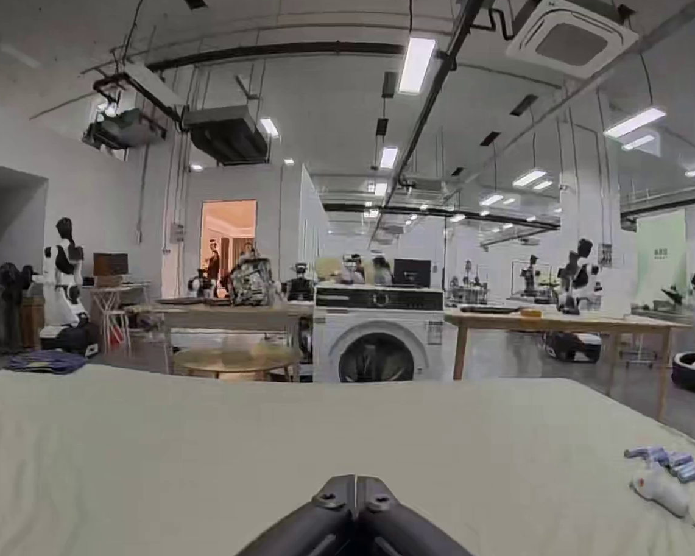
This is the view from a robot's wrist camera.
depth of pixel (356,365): 156.8 cm
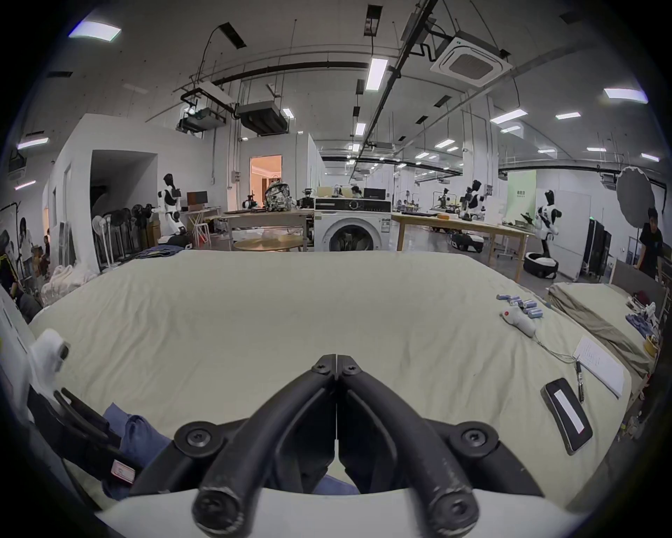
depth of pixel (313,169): 671.4 cm
